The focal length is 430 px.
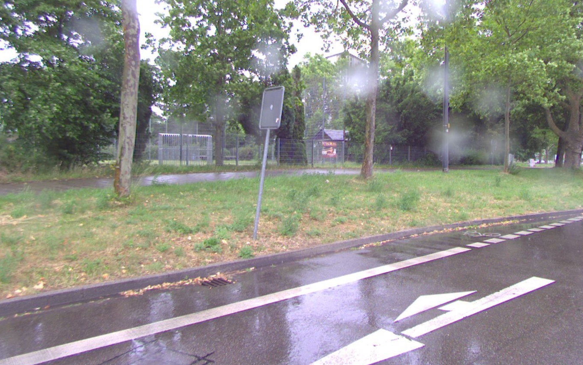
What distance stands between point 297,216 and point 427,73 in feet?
72.7

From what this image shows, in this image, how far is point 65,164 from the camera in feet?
49.7

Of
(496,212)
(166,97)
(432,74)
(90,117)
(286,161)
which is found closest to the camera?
(496,212)

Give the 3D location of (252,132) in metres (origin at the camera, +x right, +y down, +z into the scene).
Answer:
(-2.09, -2.61, 23.22)

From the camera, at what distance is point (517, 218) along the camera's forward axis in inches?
431

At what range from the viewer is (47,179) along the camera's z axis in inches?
526

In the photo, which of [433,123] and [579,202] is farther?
[433,123]

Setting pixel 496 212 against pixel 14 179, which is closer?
pixel 496 212

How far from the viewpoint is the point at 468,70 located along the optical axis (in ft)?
73.0

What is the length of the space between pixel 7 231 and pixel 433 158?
1179 inches

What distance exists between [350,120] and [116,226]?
79.7ft

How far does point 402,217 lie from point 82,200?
262 inches

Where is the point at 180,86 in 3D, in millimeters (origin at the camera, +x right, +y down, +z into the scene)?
(-5037, -4192, 19348)

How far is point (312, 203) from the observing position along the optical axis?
10071 mm

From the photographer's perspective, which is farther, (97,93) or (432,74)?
(432,74)

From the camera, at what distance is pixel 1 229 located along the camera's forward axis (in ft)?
21.0

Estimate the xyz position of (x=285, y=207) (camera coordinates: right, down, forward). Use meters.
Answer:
(-0.11, 0.51, 9.02)

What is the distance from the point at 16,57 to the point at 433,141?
2613 cm

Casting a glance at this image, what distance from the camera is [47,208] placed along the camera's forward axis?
7.56 m

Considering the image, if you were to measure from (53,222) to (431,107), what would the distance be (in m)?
27.7

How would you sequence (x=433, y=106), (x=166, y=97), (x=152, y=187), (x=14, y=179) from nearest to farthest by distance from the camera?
1. (x=152, y=187)
2. (x=14, y=179)
3. (x=166, y=97)
4. (x=433, y=106)

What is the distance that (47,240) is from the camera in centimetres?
578

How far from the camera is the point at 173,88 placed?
19.7 metres
